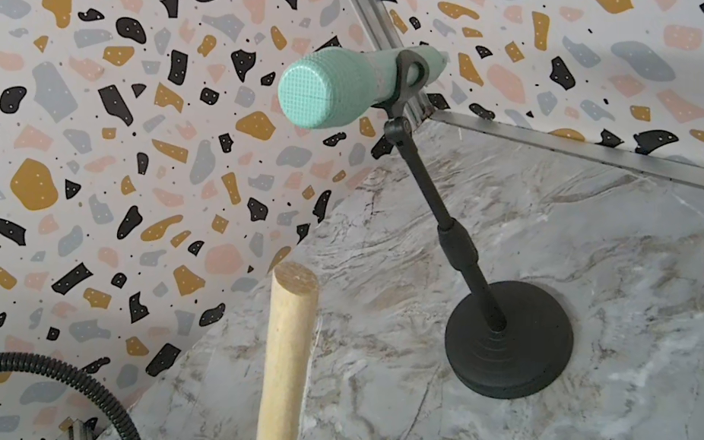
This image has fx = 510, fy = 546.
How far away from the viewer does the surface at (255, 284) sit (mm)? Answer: 859 mm
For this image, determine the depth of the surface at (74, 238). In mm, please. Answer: 688 mm
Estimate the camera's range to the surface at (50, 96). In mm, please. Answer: 622 mm
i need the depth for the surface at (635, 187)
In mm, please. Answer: 580 mm
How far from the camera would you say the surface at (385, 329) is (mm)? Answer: 605 mm
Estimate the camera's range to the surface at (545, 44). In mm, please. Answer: 621 mm
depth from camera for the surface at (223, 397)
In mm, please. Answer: 652 mm
